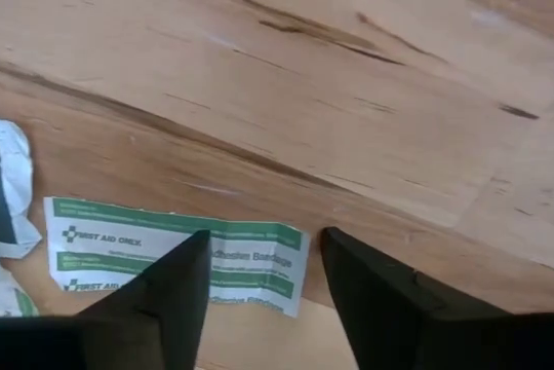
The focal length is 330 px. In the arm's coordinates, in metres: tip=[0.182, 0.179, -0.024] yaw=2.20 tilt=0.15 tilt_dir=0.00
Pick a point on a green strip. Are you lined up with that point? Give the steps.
Green strip: at (231, 230)
Where the gripper would land: (273, 240)
Gap right in the image ≈ -0.012 m
Gap up in the image ≈ 0.012 m
Image right, in the arm's axes = (cos(yaw), sin(yaw)) = (cos(2.20), sin(2.20)) = (-0.589, 0.808)
Image up, in the arm's axes = (-sin(yaw), cos(yaw)) = (-0.808, -0.589)
Move = gap right × image right + gap up × image up = -0.012 × (-0.589, 0.808) + 0.012 × (-0.808, -0.589) = (-0.003, -0.017) m
Target = tip + move = (0.182, 0.179) + (-0.003, -0.017) = (0.179, 0.162) m
Length of the move = √((-0.003)² + (-0.017)²) = 0.017 m
Lined up (within 0.02 m)? 0.017 < 0.02, so yes
